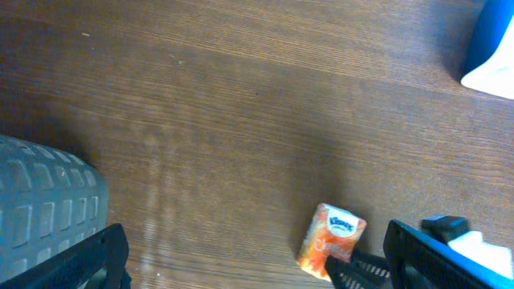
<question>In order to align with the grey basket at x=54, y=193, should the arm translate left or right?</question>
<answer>The answer is left.</answer>
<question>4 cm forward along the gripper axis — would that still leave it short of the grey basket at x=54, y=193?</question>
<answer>yes</answer>
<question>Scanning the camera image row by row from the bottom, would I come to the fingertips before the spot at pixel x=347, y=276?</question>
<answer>No.</answer>
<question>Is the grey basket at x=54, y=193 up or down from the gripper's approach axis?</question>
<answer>Move the gripper down.</answer>
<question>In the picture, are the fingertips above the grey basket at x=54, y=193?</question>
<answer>No.</answer>
